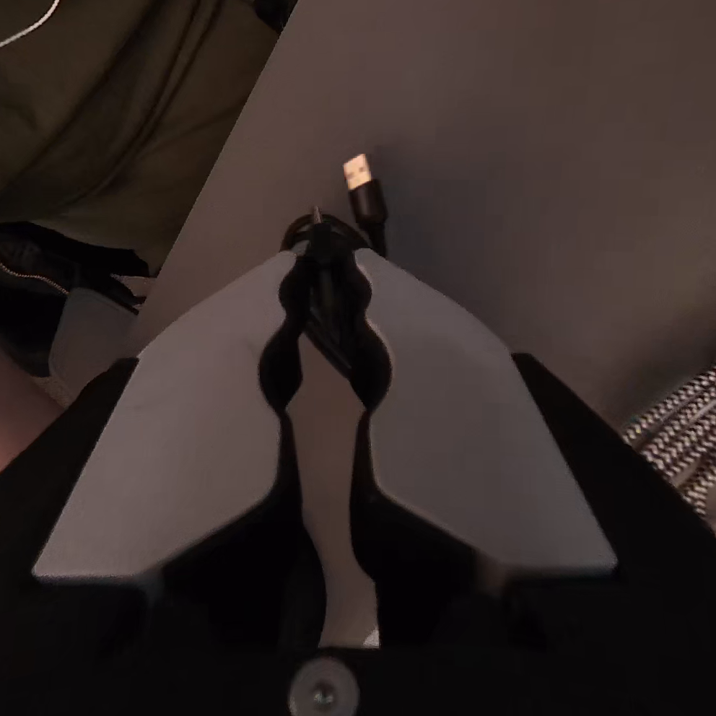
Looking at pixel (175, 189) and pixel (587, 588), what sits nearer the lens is pixel (587, 588).
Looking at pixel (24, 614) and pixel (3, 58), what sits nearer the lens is pixel (24, 614).
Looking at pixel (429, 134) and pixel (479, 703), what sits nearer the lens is pixel (479, 703).
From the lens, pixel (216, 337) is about 9.9 centimeters away.
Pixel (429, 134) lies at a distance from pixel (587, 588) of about 22.0 centimeters.
